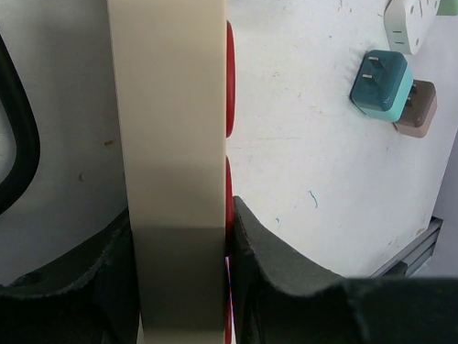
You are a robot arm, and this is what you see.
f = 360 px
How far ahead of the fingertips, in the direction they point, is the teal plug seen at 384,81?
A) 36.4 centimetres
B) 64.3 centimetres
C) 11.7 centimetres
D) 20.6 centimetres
C

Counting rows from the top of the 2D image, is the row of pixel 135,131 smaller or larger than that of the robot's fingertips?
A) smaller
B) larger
A

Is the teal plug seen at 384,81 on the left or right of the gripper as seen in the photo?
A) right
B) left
A

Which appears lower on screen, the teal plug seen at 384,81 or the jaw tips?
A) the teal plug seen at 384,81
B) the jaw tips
B

